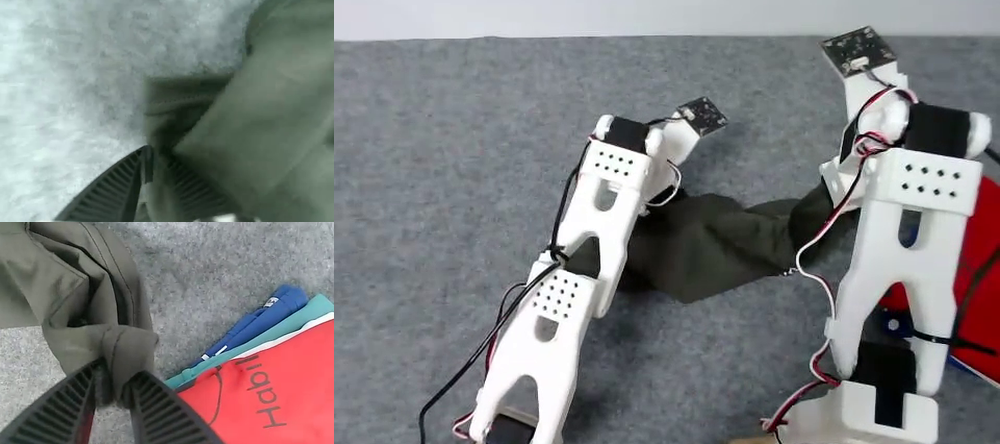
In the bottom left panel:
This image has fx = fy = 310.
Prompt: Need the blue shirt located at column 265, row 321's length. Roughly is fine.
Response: Roughly 10 cm at its longest.

